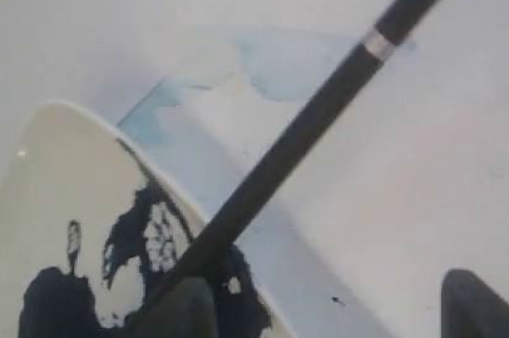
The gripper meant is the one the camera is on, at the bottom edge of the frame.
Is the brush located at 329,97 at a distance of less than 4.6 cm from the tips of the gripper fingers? No
